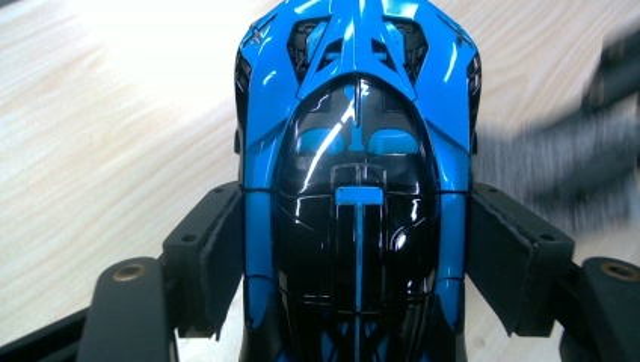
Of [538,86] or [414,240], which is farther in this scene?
[538,86]

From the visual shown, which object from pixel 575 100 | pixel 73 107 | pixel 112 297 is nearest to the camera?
pixel 112 297

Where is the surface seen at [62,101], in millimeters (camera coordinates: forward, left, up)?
(246, 195, 60)

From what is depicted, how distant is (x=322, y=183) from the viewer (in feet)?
0.25

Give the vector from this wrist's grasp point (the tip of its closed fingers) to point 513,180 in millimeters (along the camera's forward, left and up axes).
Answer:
(40, -82, 8)

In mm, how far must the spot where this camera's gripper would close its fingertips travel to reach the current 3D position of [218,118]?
168

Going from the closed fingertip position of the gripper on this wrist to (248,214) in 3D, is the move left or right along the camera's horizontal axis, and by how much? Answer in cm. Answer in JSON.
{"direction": "left", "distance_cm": 2.8}

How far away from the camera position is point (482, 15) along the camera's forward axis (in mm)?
313

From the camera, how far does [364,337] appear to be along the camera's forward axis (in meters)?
0.07

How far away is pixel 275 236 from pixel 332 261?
1.6 cm

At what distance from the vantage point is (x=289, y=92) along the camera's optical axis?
8.2 centimetres

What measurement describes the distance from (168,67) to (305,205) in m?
0.24

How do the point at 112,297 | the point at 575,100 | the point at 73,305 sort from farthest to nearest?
the point at 575,100 > the point at 73,305 > the point at 112,297

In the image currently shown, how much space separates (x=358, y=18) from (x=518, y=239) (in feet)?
0.21

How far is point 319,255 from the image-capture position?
7.6cm

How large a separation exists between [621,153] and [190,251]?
165 millimetres

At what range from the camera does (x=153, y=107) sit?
24.8 centimetres

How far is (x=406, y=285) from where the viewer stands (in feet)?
0.25

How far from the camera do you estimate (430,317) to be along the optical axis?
8.0cm

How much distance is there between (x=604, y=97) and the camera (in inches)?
5.74

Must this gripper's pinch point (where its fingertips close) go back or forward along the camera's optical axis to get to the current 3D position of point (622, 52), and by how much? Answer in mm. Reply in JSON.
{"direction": "forward", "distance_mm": 31}

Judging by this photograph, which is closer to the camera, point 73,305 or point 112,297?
point 112,297

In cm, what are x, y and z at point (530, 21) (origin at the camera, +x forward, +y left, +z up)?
(31.4, -20.3, 15.4)

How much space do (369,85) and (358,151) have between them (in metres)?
0.02

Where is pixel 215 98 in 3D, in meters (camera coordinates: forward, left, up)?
(0.254, 0.082, 0.064)

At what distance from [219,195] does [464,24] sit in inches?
12.31

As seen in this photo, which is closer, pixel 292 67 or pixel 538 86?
pixel 292 67
